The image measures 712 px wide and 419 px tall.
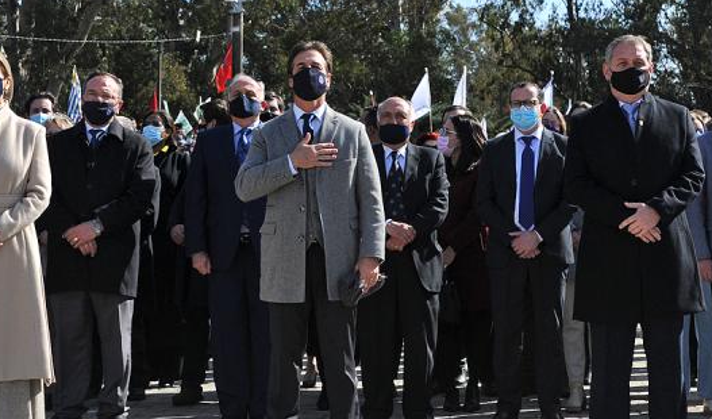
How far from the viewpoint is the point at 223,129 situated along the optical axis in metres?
9.88

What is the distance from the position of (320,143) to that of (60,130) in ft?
11.8

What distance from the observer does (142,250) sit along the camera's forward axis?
11.4m

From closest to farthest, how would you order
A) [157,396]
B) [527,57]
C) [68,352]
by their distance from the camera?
[68,352] < [157,396] < [527,57]

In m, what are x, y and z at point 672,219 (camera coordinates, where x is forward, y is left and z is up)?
(7.57, -1.73, -0.06)

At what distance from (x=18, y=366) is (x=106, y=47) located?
129 ft

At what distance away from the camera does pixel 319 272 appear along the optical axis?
7577 millimetres

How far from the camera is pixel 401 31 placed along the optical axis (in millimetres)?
52522

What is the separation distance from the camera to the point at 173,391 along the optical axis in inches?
475

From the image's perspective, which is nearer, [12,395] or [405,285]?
[12,395]

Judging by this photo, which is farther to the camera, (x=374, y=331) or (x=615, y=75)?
(x=374, y=331)

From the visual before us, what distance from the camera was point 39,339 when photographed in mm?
7631

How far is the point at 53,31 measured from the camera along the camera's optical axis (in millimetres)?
41380

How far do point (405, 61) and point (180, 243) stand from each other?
4139 centimetres

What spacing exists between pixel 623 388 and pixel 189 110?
47506 millimetres

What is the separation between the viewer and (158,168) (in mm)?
11406

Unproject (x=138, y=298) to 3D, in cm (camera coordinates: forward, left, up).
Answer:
(1156, 184, -75)

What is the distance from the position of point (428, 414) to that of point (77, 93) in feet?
38.2

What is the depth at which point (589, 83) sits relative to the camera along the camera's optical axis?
50912mm

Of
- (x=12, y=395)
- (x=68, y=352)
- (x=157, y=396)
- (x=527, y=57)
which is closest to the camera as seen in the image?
(x=12, y=395)

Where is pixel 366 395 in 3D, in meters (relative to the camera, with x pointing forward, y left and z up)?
(9.63, -0.08, -1.30)

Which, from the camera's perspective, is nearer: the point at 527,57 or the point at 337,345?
the point at 337,345

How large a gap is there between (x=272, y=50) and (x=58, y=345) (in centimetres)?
4051
